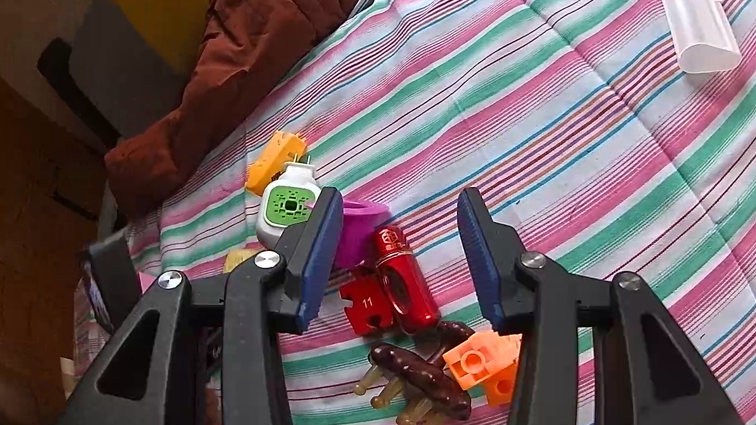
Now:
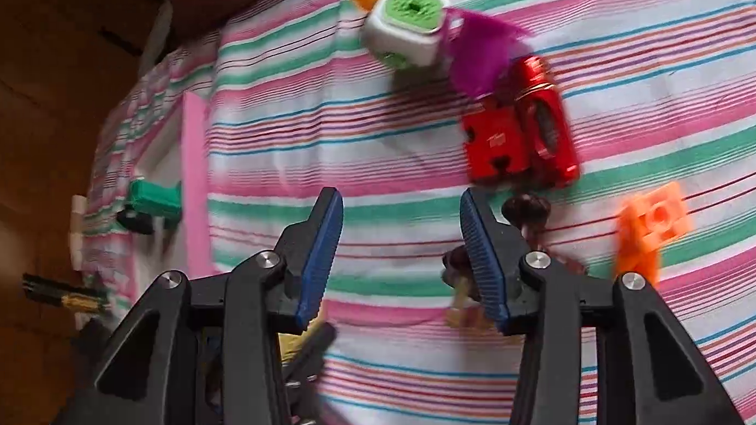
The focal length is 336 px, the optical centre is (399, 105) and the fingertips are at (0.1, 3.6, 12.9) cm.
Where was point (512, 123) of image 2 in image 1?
[376, 287]
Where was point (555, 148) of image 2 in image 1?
[410, 304]
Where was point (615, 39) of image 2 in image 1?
[462, 184]
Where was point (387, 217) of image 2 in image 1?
[308, 368]
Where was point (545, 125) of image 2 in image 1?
[400, 286]
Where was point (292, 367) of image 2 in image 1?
out of view
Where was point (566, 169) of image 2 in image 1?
[425, 318]
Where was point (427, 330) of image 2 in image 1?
out of view
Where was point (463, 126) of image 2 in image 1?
[343, 294]
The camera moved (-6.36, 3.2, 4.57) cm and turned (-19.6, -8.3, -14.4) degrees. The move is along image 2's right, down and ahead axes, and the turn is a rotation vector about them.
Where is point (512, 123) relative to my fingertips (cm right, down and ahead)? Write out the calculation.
Match in image 1: (376, 287)
Lens distortion: too large to triangulate
Estimated depth ≈ 17.0 cm
Right of the camera ≈ 6.0 cm
Down from the camera ≈ 0.9 cm
From the fingertips = (right, down, depth) - fingertips = (6.0, 0.9, 17.0) - (0.1, 3.6, 12.9) = (5.9, -2.7, 4.1) cm
Between the fingers? no
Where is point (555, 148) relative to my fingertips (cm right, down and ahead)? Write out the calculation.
Match in image 1: (410, 304)
Lens distortion: too large to triangulate
Estimated depth ≈ 14.6 cm
Right of the camera ≈ 7.4 cm
Down from the camera ≈ 2.0 cm
From the fingertips = (right, down, depth) - fingertips = (7.4, 2.0, 14.6) - (0.1, 3.6, 12.9) = (7.3, -1.6, 1.7) cm
Between the fingers? no
